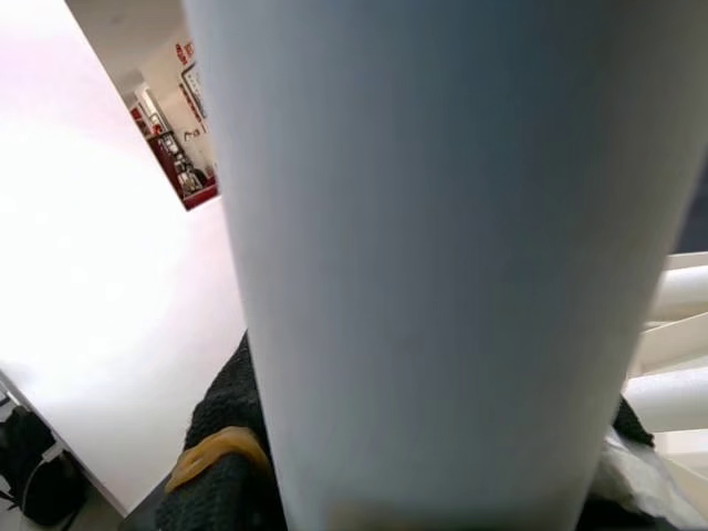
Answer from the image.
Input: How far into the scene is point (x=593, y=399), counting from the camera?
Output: From the viewpoint of this photo, point (x=593, y=399) is 5.8cm away.
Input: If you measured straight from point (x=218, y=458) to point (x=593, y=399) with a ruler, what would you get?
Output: A straight line from point (x=218, y=458) to point (x=593, y=399) would be 5.1cm long.
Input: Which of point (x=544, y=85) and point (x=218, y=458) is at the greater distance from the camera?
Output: Checking point (x=544, y=85) against point (x=218, y=458), the farther from the camera turns out to be point (x=218, y=458).
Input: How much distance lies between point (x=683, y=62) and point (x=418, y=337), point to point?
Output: The real-world distance between point (x=683, y=62) and point (x=418, y=337) is approximately 3.6cm.
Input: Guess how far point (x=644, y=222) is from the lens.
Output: Along the camera's viewing axis, point (x=644, y=222) is 4.7cm out.
